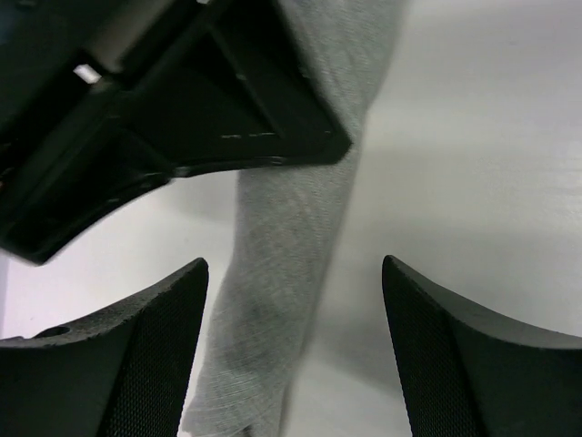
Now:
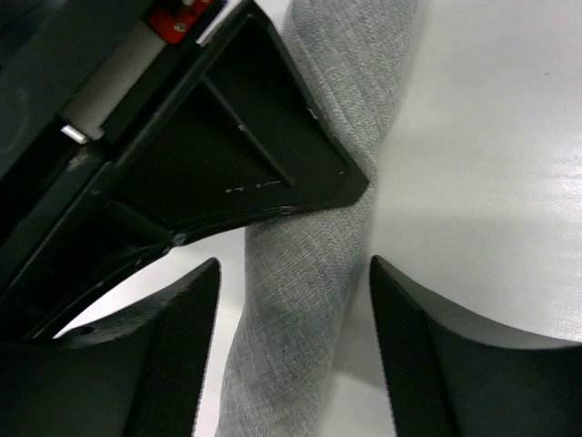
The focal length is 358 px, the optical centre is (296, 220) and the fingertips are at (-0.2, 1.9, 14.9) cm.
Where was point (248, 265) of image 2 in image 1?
[239, 212]
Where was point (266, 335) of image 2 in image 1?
[253, 276]
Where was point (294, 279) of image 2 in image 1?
[280, 226]
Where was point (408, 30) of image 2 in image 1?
[393, 3]
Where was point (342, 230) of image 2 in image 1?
[326, 185]
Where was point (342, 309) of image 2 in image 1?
[322, 256]
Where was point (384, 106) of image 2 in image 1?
[369, 73]
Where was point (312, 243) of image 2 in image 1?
[298, 195]
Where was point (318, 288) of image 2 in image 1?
[301, 235]
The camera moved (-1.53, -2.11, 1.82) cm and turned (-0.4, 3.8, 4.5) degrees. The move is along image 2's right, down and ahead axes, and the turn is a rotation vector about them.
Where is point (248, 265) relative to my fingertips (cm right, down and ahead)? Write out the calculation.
Same point in image 1: (239, 212)
Lens distortion: small
With the camera's turn undone = (239, 212) rotated by (0.4, -3.8, -4.5) degrees = (214, 215)
Shift in y = 215 - 265 = -50 px
Pixels from centre = 215 - 220 = -5 px
Depth = (focal length · move down - pixels from centre · move ahead) / shift = (358 · (-2.11) - (-5) · 1.82) / (-50) = (-755.38 - (-9.1)) / (-50) = -746.28 / (-50) = 14.9 cm
Right of the camera = (x - centre x) · depth / focal length = (248 - 296) · 14.9 / 358 = -2.0 cm
Down from the camera = (y - centre y) · depth / focal length = (265 - 220) · 14.9 / 358 = 1.9 cm
Offset = (right, down, depth) - fingertips = (-2.0, 1.9, 14.9) - (-0.2, 1.9, 14.9) = (-1.8, 0.0, 0.0) cm
Is that point where the fingertips would close? yes
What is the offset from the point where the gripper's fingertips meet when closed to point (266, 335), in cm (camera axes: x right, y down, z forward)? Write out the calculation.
Same point in image 1: (253, 276)
Lens distortion: small
With the camera's turn undone = (253, 276) rotated by (0.4, -3.8, -4.5) degrees = (233, 278)
Shift in y = 278 - 335 = -57 px
Pixels from centre = 278 - 220 = 58 px
Depth = (focal length · move down - pixels from centre · move ahead) / shift = (358 · (-2.11) - 58 · 1.82) / (-57) = (-755.38 - 105.56) / (-57) = -860.94 / (-57) = 15.1 cm
Right of the camera = (x - centre x) · depth / focal length = (266 - 296) · 15.1 / 358 = -1.3 cm
Down from the camera = (y - centre y) · depth / focal length = (335 - 220) · 15.1 / 358 = 4.9 cm
Offset = (right, down, depth) - fingertips = (-1.3, 4.9, 15.1) - (-0.2, 1.9, 14.9) = (-1.1, 3.0, 0.2) cm
Is that point where the fingertips would close? no
